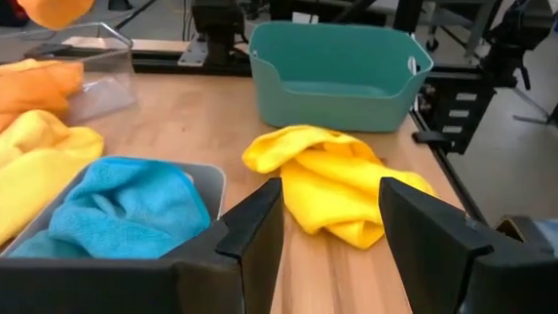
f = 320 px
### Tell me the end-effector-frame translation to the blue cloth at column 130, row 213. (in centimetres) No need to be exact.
15 to the left, 9 down, 13 forward

